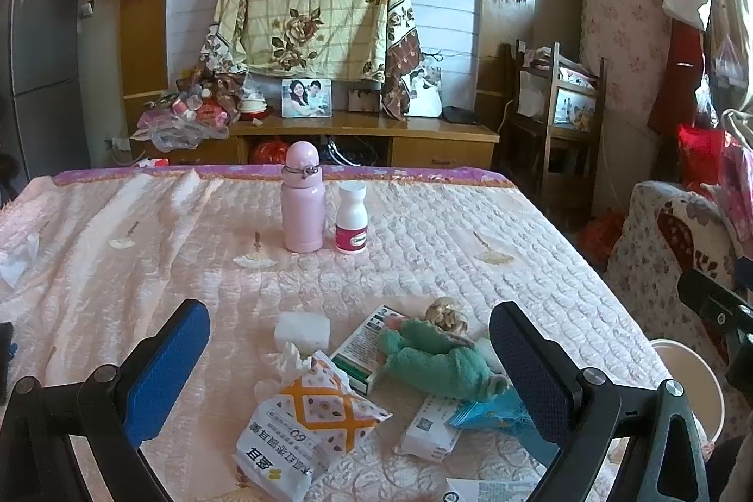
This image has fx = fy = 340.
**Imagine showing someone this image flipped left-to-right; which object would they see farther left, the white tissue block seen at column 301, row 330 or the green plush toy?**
The green plush toy

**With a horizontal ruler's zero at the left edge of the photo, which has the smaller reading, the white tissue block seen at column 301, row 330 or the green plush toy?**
The white tissue block

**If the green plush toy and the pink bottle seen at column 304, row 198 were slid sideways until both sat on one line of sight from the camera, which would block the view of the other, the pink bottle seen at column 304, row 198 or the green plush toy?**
The green plush toy

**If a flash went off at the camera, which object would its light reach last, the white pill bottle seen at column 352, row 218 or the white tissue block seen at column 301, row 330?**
The white pill bottle

